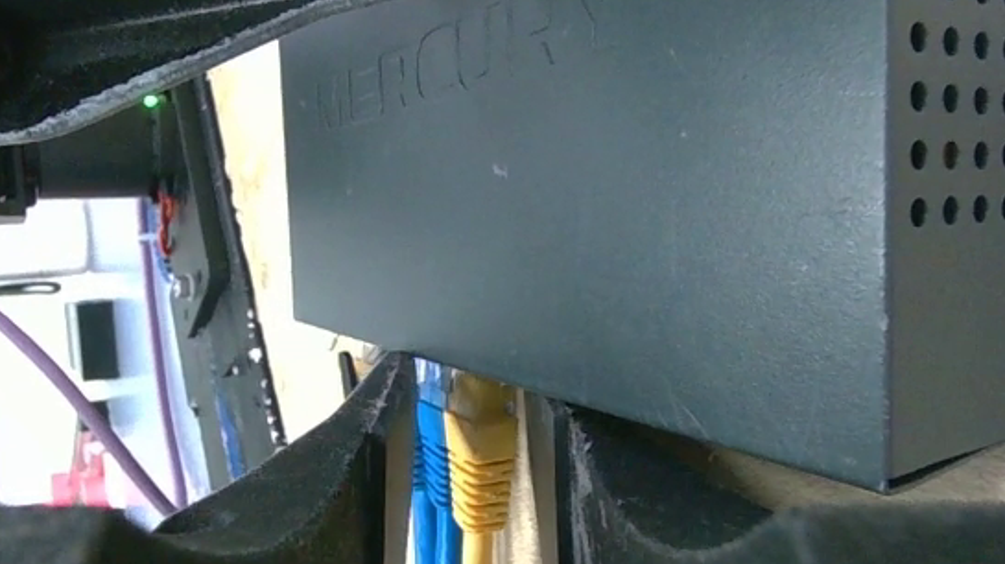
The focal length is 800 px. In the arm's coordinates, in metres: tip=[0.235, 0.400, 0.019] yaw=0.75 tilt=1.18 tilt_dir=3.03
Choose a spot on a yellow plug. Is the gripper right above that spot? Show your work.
Yellow plug: at (478, 417)
Where the gripper would land: (474, 423)
Offset right in the image ≈ 0.001 m
Offset up in the image ≈ 0.001 m
Image right, in the arm's axes = (cos(yaw), sin(yaw)) = (cos(0.75), sin(0.75)) = (0.732, 0.682)
Image up, in the arm's axes = (-sin(yaw), cos(yaw)) = (-0.682, 0.732)
Move = offset right × image right + offset up × image up = 0.001 × (0.732, 0.682) + 0.001 × (-0.682, 0.732) = (0.000, 0.001) m
Goal = tip + move = (0.235, 0.400) + (0.000, 0.001) = (0.235, 0.401) m
Length of the move = √(0.000² + 0.001²) = 0.001 m
Lined up (within 0.02 m)? 0.001 < 0.02, so yes
